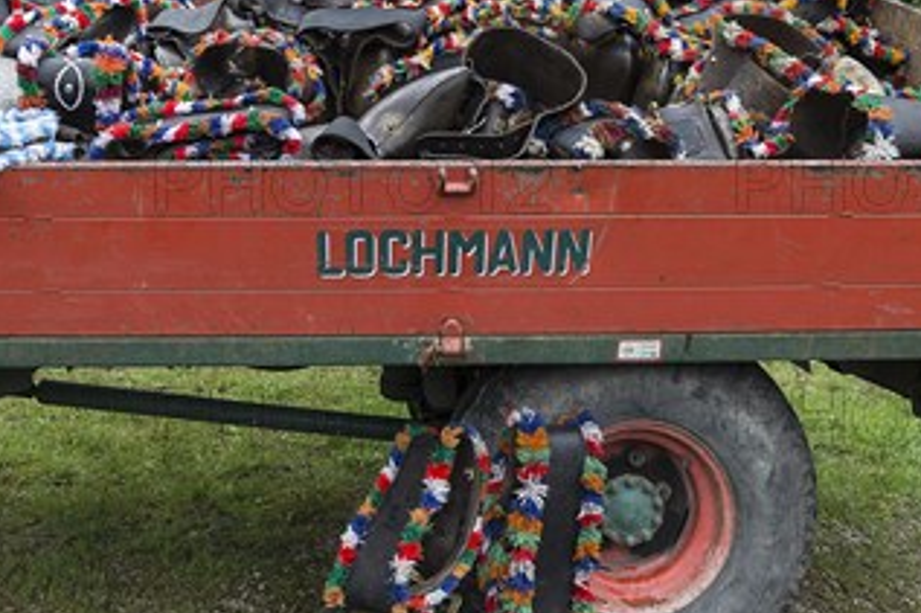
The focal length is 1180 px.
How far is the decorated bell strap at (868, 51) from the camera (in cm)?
452.0
